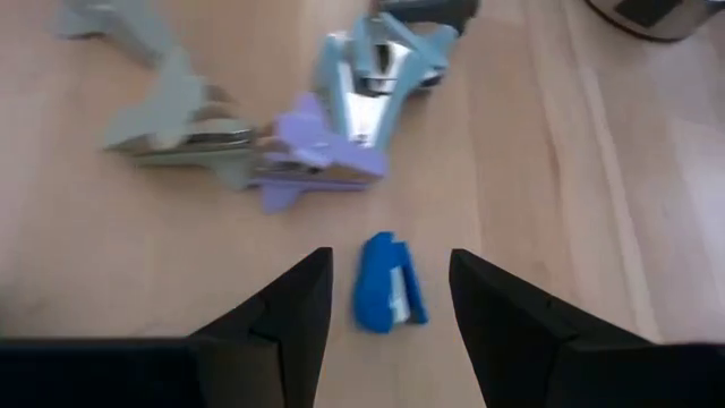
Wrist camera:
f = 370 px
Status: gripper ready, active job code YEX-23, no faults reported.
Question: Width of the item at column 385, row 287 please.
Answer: 2.6 centimeters

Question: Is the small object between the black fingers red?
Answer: No, the small object between the black fingers is blue.

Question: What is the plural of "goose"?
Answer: The plural of "goose" is "geese".

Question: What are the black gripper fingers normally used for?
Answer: They are used for grasping and holding objects.

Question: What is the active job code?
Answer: The active job code is YEX-23.

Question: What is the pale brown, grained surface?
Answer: A wooden surface

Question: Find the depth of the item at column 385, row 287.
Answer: 14.2 centimeters

